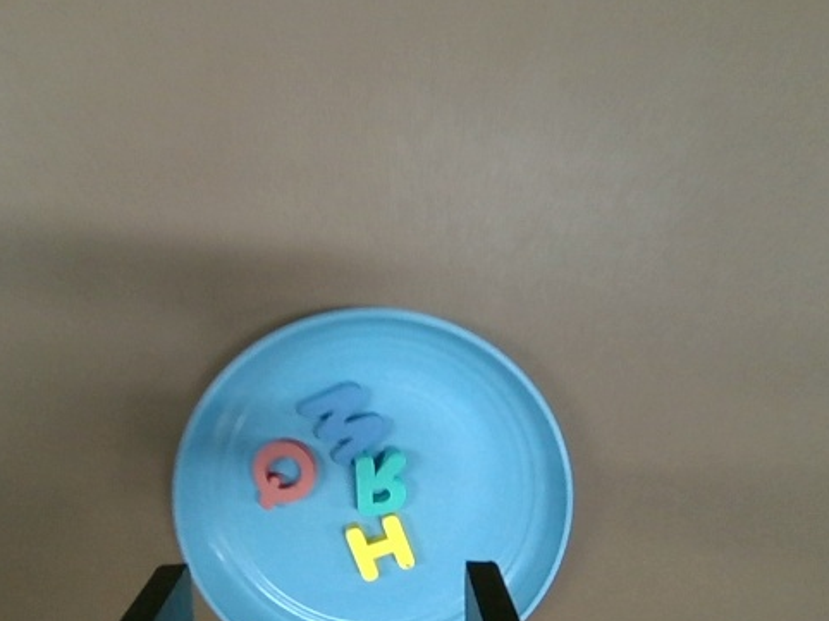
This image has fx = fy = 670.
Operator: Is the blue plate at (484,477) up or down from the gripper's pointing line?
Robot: down
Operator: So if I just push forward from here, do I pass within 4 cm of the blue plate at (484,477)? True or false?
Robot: false
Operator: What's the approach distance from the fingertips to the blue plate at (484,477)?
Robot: 18.0 cm
